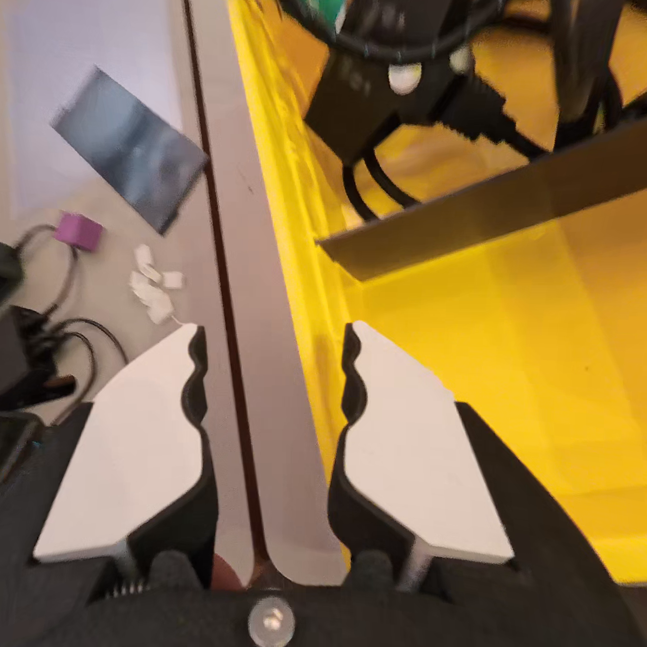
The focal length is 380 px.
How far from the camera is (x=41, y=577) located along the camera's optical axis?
4.9cm

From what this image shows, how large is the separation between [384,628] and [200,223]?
30.0 cm

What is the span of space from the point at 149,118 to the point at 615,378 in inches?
15.02

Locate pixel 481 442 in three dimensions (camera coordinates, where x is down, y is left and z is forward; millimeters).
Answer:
(26, -32, 83)

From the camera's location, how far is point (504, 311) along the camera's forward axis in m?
0.214

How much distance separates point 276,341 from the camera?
251 millimetres

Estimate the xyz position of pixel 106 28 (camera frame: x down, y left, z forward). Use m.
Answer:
(-0.284, 0.213, 0.373)

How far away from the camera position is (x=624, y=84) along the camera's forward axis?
0.225 meters

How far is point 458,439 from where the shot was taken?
8.3 cm

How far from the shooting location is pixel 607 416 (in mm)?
192

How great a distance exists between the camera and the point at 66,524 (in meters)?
0.056

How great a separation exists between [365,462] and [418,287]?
0.548ft

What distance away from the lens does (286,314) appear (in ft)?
0.827

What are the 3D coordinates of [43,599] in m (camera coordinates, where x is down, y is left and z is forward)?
(0.039, 0.040, 0.046)

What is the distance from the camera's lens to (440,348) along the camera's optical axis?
8.62 inches
